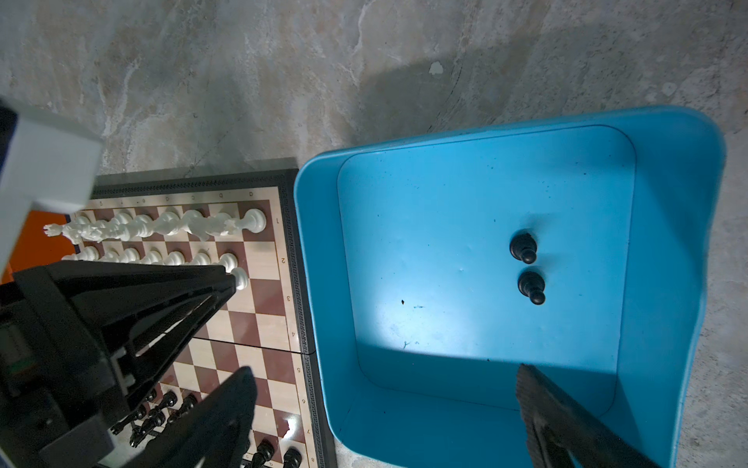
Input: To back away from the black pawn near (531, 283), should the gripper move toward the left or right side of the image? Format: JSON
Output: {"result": "left"}
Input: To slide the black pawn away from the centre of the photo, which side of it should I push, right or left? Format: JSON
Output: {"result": "left"}
